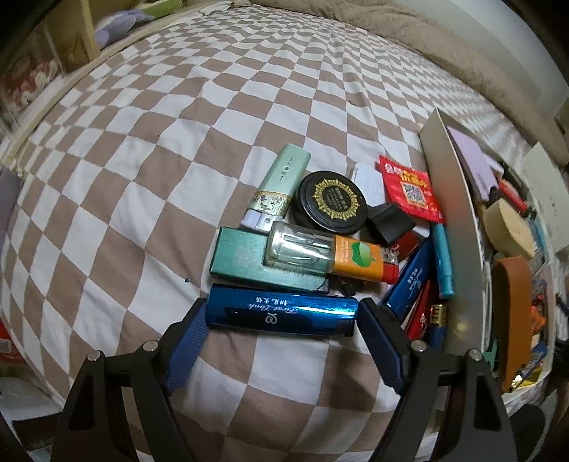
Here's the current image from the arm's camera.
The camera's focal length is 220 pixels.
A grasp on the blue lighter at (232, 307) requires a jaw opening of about 21 mm.
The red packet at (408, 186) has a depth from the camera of 163 mm.
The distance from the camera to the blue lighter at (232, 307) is 103 mm.
